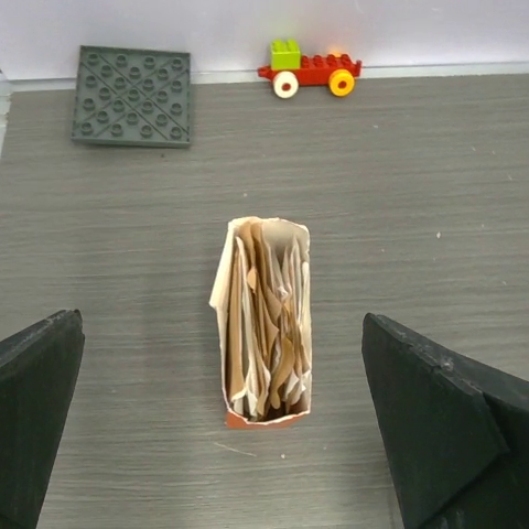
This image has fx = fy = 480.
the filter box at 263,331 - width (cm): 6.2
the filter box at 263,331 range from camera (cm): 29.9
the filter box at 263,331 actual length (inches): 5.6
